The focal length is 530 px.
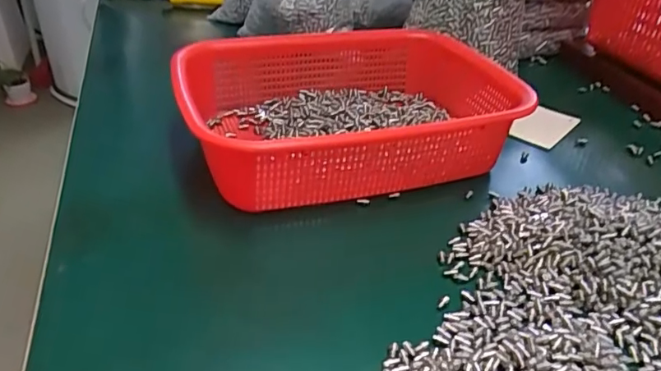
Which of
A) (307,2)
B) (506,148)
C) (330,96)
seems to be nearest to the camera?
(506,148)

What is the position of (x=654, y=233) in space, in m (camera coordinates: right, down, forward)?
(0.222, 0.033, 0.361)

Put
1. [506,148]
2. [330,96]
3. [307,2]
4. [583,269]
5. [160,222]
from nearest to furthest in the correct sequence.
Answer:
1. [583,269]
2. [160,222]
3. [506,148]
4. [330,96]
5. [307,2]

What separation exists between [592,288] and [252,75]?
1.214 feet

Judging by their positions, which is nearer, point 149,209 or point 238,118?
point 149,209

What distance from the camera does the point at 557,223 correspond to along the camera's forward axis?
1.253 feet

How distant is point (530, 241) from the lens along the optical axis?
375 mm

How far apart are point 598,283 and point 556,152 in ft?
0.654

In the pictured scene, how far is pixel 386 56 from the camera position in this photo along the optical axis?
1.852 feet

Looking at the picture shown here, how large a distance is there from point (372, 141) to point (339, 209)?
0.238ft

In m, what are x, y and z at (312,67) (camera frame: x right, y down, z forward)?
(-0.019, -0.124, 0.555)

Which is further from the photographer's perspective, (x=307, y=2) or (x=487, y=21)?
(x=307, y=2)

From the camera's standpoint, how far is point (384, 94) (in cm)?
56.8

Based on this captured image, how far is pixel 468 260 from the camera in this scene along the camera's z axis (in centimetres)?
36.8

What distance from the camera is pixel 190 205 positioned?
414 mm

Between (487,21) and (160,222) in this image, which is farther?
(487,21)

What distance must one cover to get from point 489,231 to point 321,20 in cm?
37.0

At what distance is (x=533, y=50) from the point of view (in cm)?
69.5

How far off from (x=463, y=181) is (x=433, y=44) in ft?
0.579

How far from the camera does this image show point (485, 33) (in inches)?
23.24

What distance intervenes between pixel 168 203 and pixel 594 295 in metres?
0.311

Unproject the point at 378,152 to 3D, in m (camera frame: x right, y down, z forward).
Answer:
(0.036, -0.025, 0.392)

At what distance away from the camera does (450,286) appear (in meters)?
0.351
